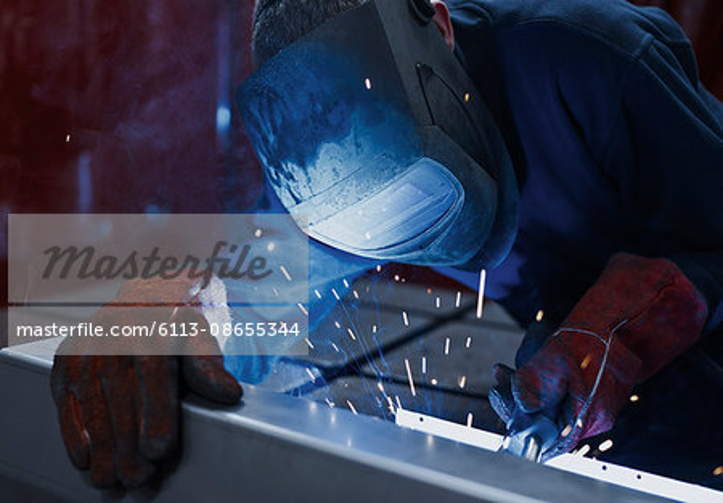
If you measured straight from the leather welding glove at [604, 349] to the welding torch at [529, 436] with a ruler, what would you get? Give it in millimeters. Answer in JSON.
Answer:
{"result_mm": 109}
